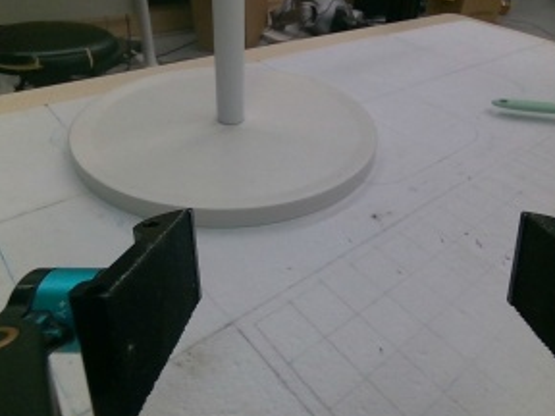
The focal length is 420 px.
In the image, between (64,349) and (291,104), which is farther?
(291,104)

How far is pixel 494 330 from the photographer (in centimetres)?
17.9

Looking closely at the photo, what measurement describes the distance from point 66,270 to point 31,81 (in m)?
1.077

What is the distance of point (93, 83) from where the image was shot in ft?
1.276

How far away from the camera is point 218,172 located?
0.843ft

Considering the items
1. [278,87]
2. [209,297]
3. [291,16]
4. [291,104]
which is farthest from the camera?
[291,16]

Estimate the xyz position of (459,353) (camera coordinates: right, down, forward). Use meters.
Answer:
(0.077, 0.062, 0.169)

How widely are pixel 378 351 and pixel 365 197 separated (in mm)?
113

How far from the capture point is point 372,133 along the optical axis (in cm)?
30.4

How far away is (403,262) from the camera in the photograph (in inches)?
8.38

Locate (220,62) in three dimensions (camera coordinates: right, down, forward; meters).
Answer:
(-0.036, -0.095, 0.279)

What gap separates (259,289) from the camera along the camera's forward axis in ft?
0.645

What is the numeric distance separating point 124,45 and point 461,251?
112.7 cm

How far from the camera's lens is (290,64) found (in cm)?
46.3

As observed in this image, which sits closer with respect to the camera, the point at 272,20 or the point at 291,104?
the point at 291,104

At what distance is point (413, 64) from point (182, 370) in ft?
1.471

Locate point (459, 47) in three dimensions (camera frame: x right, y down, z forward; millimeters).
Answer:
(255, -225, 566)

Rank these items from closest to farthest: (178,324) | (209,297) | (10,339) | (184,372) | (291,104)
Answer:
(10,339)
(178,324)
(184,372)
(209,297)
(291,104)

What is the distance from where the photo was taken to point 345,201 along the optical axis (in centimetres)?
25.6

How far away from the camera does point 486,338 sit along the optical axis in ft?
0.577

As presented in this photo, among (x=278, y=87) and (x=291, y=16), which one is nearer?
(x=278, y=87)

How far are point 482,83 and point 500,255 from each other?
303mm

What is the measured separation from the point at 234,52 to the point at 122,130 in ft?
0.306
